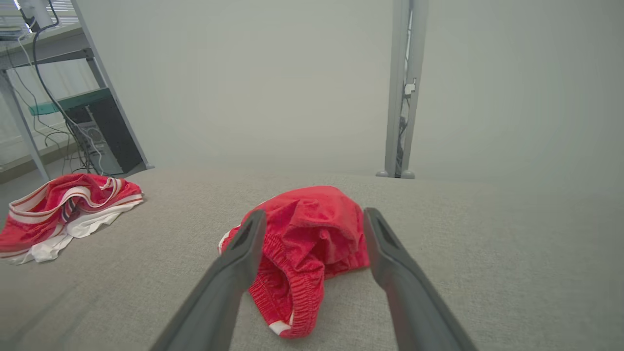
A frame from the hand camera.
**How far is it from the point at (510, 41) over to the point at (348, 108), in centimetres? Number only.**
38.2

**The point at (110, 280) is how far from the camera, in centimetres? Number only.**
29.4

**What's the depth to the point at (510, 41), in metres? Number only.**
0.499

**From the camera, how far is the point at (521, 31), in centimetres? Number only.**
48.4

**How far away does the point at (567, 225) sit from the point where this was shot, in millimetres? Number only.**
304

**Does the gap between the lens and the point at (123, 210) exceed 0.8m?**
No.

